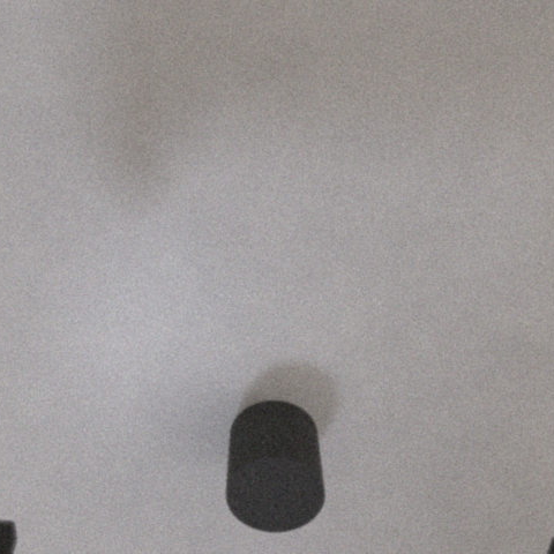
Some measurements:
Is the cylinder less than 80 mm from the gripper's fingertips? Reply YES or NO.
YES
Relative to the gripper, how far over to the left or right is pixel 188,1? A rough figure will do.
left by 18 mm
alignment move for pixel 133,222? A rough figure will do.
left by 33 mm; up by 33 mm
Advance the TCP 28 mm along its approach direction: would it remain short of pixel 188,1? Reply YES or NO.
YES
